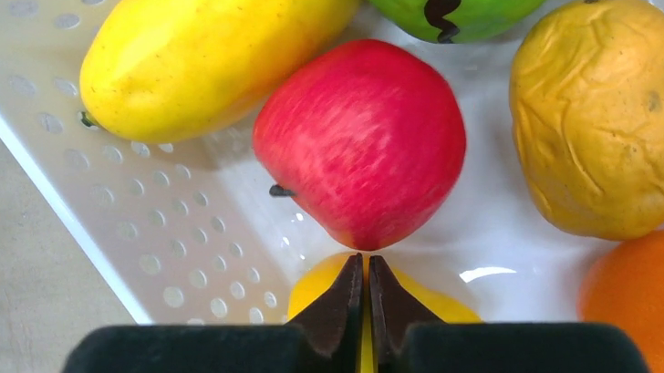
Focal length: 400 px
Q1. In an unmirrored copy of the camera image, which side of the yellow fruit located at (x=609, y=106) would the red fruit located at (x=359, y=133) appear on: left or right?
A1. left

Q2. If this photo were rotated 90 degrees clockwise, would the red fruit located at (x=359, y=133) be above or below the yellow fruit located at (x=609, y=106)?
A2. above

